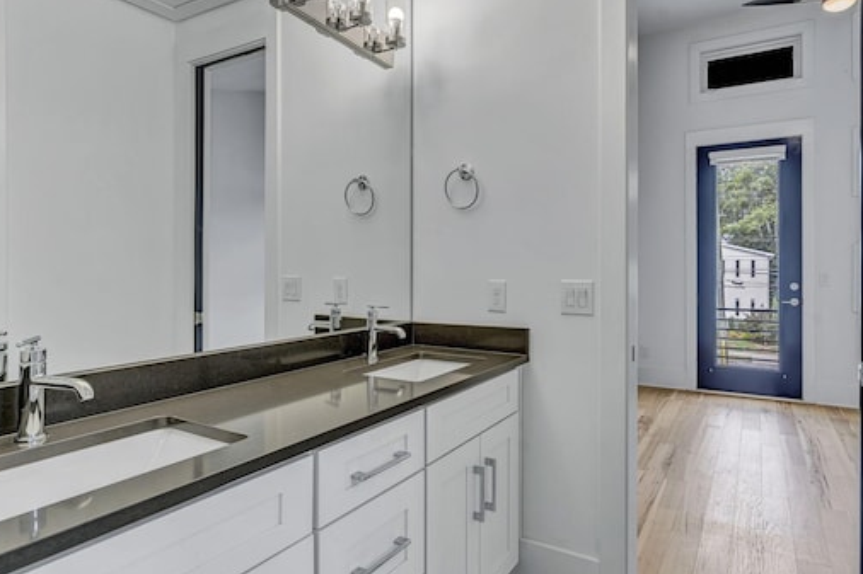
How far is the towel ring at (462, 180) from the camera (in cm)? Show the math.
Endpoints: (462, 163), (462, 211)
Actual size ≈ 19.3 cm
Size in the image = 211 - 163 = 48 px
Focal length ≈ 520 px
Depth = focal length · actual size / size in the image = 520 · 19.3 / 48 = 209.1 cm
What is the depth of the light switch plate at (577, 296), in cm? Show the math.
Endpoints: (577, 280), (577, 315)
Actual size ≈ 12.7 cm
Size in the image = 315 - 280 = 35 px
Depth = focal length · actual size / size in the image = 520 · 12.7 / 35 = 188.7 cm
